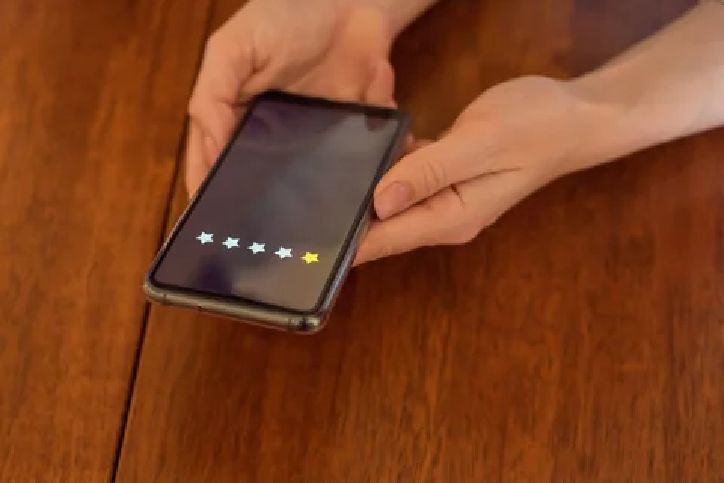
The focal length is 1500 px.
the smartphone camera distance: 65 centimeters.
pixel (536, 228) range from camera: 69 centimeters.
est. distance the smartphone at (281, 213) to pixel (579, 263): 14 centimeters.
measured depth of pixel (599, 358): 65 centimeters.
